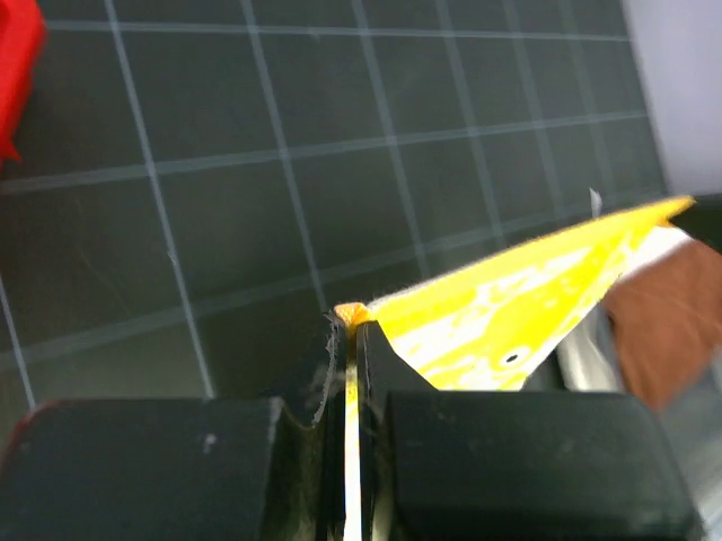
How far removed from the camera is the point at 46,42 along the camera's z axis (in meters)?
0.302

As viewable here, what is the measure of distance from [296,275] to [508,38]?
0.382 meters

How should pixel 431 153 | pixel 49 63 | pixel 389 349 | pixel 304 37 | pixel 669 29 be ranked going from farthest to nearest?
1. pixel 669 29
2. pixel 431 153
3. pixel 304 37
4. pixel 49 63
5. pixel 389 349

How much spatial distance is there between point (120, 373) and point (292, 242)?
158 millimetres

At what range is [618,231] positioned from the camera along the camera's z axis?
0.223 m

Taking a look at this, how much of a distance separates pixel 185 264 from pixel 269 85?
0.167 m

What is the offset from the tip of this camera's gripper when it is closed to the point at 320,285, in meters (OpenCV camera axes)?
(-0.031, -0.007, 0.224)

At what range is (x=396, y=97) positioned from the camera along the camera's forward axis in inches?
16.88

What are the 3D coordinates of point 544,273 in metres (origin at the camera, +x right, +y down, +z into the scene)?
(0.086, 0.000, 0.209)

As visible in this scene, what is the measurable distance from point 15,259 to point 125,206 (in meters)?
0.074

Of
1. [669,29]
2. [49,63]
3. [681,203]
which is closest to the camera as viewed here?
[681,203]

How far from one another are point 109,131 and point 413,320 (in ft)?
0.899

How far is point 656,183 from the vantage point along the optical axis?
0.613 m

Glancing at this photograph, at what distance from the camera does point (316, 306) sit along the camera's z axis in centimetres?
36.9

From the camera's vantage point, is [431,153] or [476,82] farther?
[476,82]

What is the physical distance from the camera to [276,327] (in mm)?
352

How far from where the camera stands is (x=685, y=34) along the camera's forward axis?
2.090ft

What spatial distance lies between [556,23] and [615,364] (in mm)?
423

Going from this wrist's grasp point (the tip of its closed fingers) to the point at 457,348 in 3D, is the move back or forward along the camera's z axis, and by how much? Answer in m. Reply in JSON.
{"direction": "forward", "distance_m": 0.064}

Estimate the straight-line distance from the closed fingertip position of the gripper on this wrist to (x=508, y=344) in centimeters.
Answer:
12.4

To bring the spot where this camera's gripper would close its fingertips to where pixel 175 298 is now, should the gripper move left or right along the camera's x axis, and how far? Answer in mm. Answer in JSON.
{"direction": "left", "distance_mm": 132}

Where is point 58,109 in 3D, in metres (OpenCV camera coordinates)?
(-0.209, -0.112, 0.300)

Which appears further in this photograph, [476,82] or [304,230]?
[476,82]

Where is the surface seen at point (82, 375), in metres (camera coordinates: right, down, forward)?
(-0.185, 0.068, 0.291)

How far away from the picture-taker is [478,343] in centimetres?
22.2

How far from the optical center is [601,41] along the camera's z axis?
0.593 metres

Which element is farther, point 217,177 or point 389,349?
point 217,177
